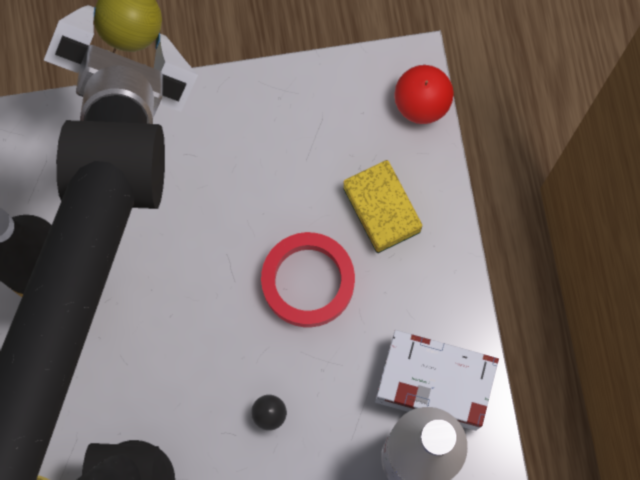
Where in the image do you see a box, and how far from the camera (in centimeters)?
(437, 378), 130.3 centimeters

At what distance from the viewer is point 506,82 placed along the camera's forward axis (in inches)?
93.82

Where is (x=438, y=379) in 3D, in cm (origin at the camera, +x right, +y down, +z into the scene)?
(12.8, 15.1, 130.2)

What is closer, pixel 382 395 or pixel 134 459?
pixel 134 459

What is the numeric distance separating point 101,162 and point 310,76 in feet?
1.983

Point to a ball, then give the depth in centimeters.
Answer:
(268, 412), 131.7 centimeters

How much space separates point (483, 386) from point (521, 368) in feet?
3.192

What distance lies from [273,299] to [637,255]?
647mm

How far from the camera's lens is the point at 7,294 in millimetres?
1391

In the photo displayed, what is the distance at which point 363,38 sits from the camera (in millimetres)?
2408

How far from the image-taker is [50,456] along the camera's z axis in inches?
53.03

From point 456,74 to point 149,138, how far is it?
157.0 cm

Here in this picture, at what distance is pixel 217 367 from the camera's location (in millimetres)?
1369

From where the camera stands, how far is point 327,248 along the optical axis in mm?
1376

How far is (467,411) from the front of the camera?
1294 mm

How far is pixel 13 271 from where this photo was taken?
1.180 metres

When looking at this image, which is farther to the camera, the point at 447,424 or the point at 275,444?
the point at 275,444

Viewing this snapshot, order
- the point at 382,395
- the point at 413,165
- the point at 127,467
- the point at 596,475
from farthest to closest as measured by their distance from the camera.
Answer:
the point at 596,475, the point at 413,165, the point at 382,395, the point at 127,467

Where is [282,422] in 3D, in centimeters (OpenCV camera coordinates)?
(-4.1, 20.1, 132.9)
